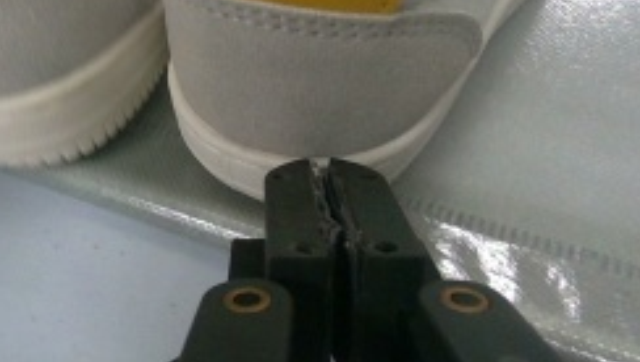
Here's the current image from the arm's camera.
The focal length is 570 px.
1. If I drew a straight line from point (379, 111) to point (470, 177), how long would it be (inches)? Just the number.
1.5
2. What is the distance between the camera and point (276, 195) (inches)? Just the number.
3.4
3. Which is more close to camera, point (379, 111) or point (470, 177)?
point (379, 111)
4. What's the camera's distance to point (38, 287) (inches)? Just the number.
4.9
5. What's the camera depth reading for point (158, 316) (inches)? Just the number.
4.8
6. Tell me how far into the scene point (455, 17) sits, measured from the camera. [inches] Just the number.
4.0
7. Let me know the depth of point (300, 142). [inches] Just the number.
3.8
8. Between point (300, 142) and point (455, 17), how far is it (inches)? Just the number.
1.4
